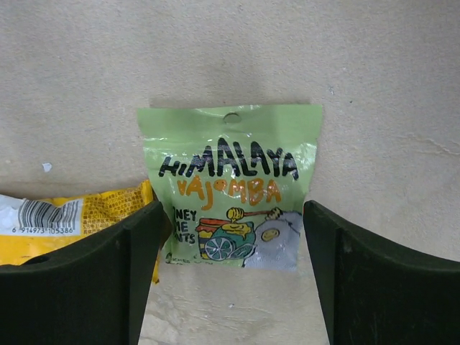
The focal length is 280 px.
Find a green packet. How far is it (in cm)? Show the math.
Pixel: (231, 168)
Opposite edges: (230, 107), (230, 265)
Span in the image = 265 - 107 = 158 px
Actual span: about 8.6 cm
Depth = focal length * actual span / span in the image = 280 * 8.6 / 158 = 15.2 cm
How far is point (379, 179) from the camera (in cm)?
15.7
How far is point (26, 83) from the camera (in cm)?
14.0
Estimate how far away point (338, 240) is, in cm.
9.9
